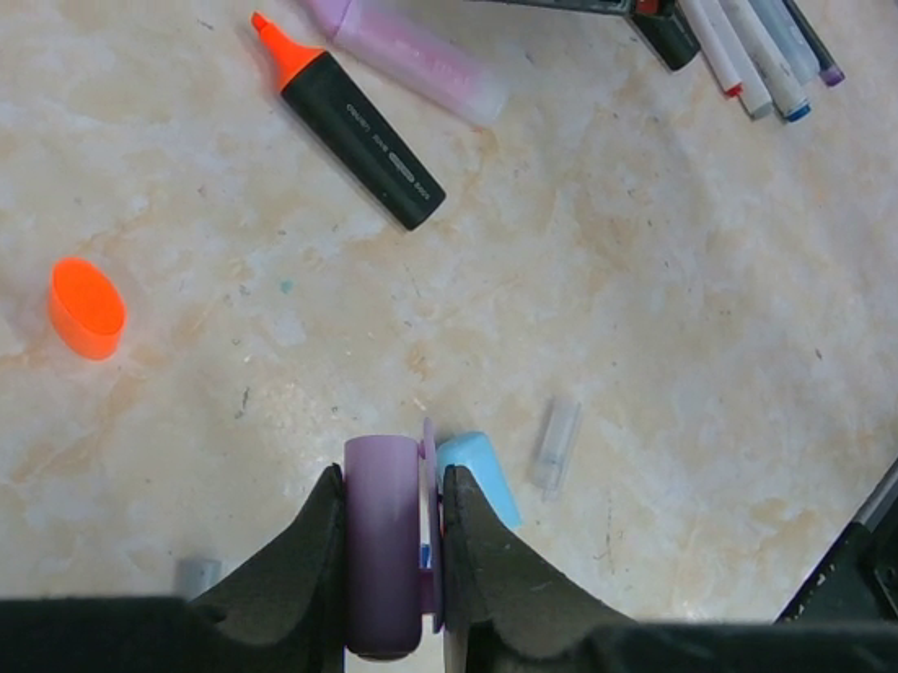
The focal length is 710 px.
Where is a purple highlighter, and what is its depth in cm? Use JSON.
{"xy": [383, 39], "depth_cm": 29.8}
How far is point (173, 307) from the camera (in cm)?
24.3
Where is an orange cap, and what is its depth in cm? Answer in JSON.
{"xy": [87, 302], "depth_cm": 20.2}
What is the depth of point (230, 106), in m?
0.27
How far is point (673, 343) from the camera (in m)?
0.35
